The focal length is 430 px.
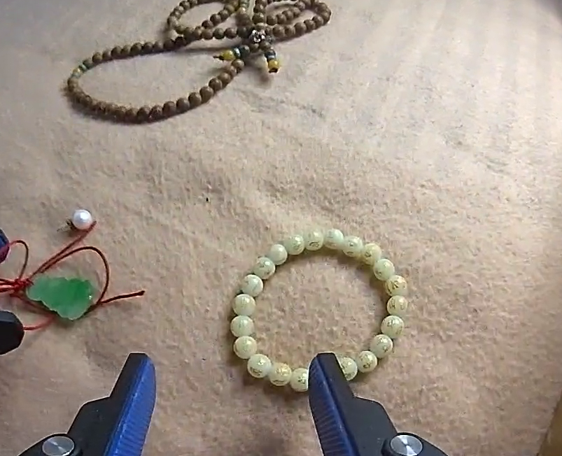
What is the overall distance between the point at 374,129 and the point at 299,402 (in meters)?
0.12

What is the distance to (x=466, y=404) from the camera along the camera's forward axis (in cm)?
13.0

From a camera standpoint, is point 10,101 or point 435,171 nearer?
point 435,171

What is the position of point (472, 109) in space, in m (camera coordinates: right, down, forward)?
(0.096, -0.059, 0.194)

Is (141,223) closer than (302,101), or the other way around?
(141,223)

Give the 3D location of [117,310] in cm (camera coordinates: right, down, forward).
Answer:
(-6.1, 3.1, 15.1)

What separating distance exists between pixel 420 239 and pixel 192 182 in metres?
0.10

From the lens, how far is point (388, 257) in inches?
6.20

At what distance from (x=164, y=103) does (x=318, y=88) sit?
0.250ft

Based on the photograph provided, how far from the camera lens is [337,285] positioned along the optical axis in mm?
153

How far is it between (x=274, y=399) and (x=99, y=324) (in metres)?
0.07

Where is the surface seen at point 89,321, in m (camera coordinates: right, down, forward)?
(-0.072, 0.035, 0.149)

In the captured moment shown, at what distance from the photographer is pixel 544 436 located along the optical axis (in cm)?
12.1

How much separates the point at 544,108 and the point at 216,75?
0.18m

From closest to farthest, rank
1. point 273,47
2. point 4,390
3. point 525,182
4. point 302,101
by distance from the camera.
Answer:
point 4,390 < point 525,182 < point 302,101 < point 273,47

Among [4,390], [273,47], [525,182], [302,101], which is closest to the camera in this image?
[4,390]

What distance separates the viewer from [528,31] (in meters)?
0.23

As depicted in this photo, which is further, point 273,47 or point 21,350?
point 273,47

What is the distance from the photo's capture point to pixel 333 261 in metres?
0.16

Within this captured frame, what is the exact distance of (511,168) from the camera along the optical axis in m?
0.18

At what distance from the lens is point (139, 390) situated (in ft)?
0.32

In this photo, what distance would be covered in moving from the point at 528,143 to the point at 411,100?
0.06 metres

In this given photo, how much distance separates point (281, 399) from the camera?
0.442ft
